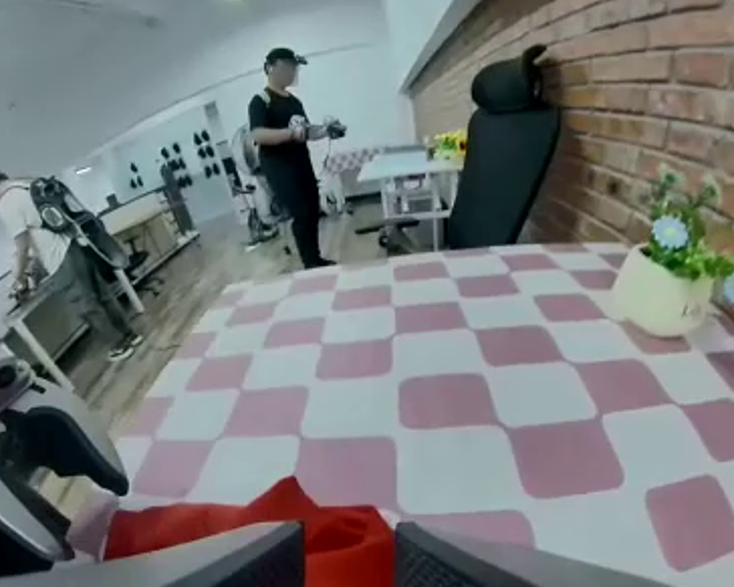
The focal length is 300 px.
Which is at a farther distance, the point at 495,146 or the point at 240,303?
the point at 495,146

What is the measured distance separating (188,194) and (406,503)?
237.54 inches

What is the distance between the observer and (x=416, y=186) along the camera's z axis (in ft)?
5.264

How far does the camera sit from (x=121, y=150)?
454.0 cm

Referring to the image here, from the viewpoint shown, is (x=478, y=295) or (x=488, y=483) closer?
(x=488, y=483)

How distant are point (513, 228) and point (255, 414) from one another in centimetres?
74.2

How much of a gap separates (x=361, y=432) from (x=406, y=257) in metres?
0.371

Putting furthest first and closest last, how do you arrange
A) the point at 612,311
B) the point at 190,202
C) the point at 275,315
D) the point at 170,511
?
the point at 190,202
the point at 275,315
the point at 612,311
the point at 170,511

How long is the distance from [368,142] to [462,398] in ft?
14.175

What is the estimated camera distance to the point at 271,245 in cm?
356.2

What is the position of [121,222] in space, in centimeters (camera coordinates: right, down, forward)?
(-308.0, -107.9, 334.7)

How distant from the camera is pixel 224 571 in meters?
0.050

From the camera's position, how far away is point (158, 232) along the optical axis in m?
3.878

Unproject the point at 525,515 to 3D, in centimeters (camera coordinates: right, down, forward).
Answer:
(10.9, 13.9, 15.3)

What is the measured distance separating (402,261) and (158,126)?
6.036 metres

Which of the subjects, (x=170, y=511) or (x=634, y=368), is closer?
(x=170, y=511)

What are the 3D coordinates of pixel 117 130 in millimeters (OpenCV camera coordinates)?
(-4208, -3150, 4372)

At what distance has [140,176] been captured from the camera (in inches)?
186.43

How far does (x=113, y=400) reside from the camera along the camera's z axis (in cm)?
155.4

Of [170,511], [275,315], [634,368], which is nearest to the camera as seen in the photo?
[170,511]

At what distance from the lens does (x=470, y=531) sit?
15.0 cm

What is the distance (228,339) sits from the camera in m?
0.411

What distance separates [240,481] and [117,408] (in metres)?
2.004
